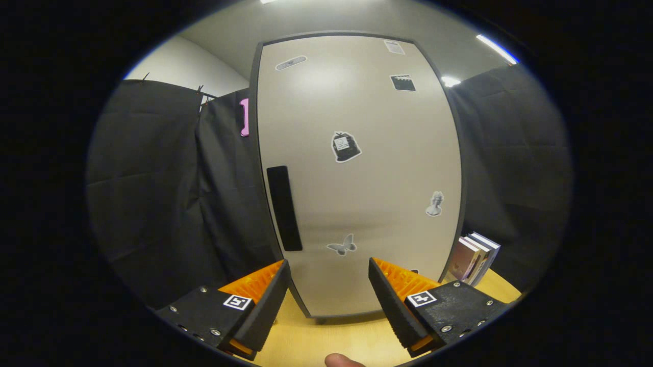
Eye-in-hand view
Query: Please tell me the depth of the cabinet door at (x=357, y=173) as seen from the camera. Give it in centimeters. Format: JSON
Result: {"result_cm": 23.8}
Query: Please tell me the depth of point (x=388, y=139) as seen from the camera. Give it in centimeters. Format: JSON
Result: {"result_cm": 22.9}
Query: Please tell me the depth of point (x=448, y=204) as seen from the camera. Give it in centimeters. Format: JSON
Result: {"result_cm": 24.7}
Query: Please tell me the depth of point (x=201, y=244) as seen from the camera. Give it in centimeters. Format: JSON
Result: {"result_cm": 70.2}
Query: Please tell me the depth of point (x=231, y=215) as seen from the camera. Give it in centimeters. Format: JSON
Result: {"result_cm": 80.9}
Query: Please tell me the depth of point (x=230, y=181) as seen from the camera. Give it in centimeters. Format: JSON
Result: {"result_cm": 81.7}
